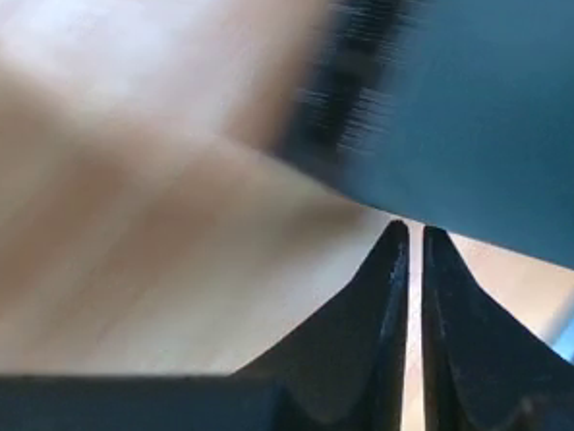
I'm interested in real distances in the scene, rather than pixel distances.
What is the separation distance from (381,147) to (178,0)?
0.039 metres

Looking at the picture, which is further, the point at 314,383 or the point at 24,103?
the point at 24,103

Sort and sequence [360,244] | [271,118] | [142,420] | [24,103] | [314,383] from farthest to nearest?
[360,244] → [271,118] → [24,103] → [314,383] → [142,420]

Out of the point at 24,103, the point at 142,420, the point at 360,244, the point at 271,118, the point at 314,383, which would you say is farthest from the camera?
the point at 360,244

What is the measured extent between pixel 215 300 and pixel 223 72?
0.042m

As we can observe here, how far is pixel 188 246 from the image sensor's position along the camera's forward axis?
0.443ft

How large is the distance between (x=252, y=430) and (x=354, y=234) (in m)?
0.120

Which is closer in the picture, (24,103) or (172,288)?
(24,103)

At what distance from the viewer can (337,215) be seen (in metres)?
0.149

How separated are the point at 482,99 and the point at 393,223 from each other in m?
0.031

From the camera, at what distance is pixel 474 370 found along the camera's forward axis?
3.05 inches

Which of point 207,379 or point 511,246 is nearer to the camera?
point 207,379

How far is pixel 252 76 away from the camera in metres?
0.129

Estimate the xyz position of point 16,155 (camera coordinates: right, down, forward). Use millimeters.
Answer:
(-38, -9, 115)

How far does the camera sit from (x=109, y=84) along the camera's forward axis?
0.386ft

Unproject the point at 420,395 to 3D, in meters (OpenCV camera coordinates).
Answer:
(0.032, 0.042, 0.180)

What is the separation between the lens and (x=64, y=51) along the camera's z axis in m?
0.113

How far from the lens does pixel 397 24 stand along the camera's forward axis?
0.116 m

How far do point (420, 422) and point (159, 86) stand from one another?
0.108 metres

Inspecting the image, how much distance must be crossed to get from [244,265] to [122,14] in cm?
5.1

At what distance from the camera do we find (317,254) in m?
0.150

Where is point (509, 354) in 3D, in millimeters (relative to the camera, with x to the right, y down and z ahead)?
(25, 15, 82)

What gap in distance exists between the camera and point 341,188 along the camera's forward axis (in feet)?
0.401
